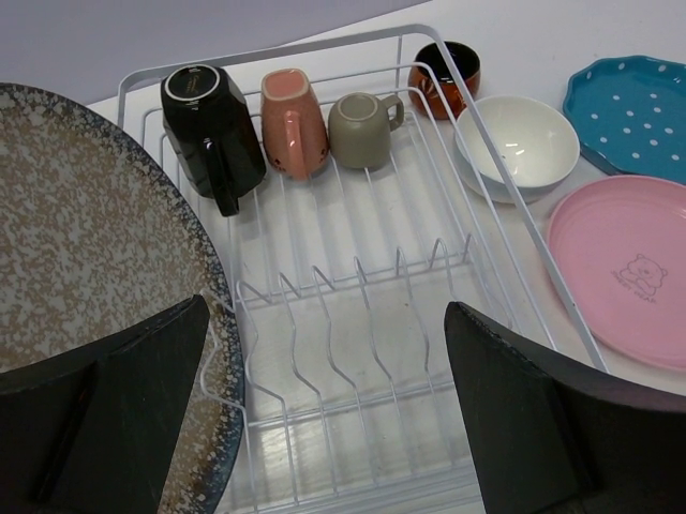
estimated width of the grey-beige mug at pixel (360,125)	0.064 m
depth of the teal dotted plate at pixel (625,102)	0.489 m
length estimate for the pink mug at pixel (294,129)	0.101 m
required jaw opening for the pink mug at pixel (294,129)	0.059 m
